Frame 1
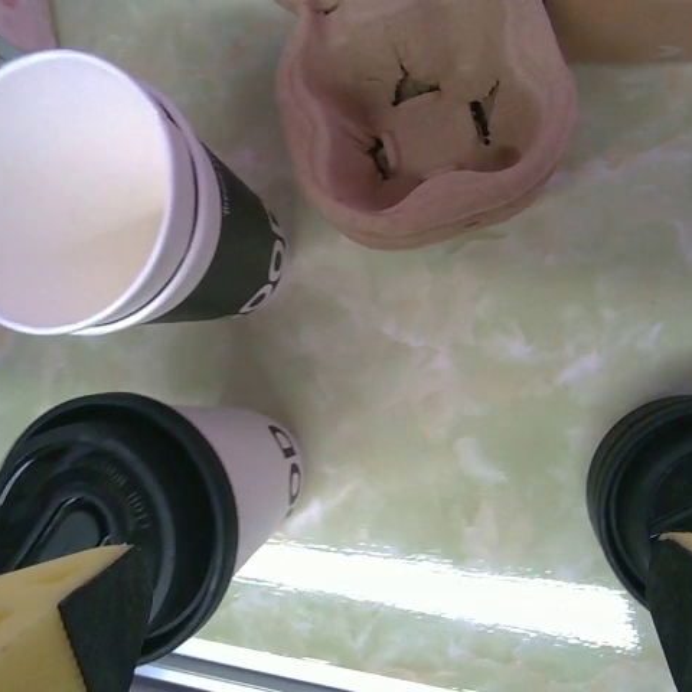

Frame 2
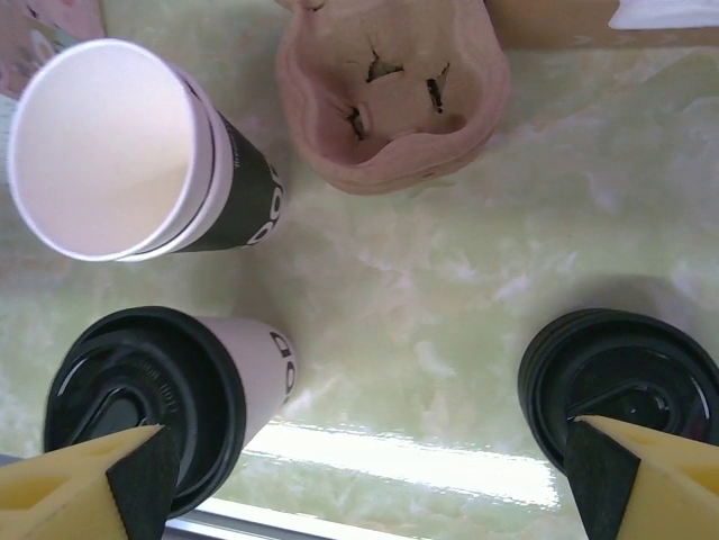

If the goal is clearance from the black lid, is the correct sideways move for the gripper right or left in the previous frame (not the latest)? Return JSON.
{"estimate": "right"}
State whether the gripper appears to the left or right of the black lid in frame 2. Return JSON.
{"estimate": "right"}
